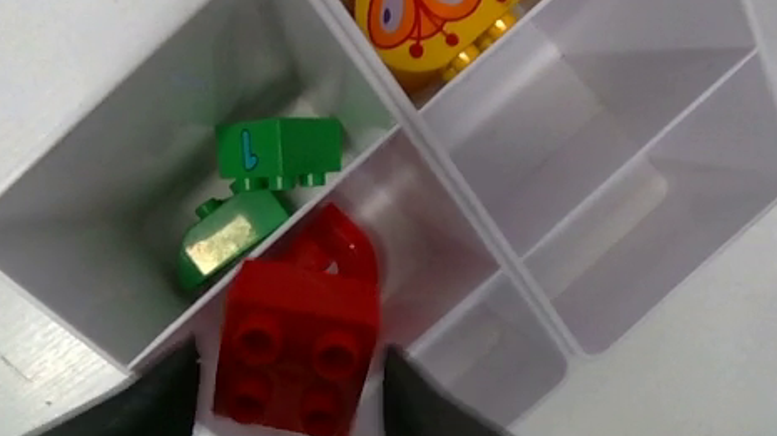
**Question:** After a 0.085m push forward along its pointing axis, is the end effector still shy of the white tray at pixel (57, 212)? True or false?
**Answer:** False.

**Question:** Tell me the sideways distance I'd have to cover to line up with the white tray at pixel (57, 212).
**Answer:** Left: 6.4cm.

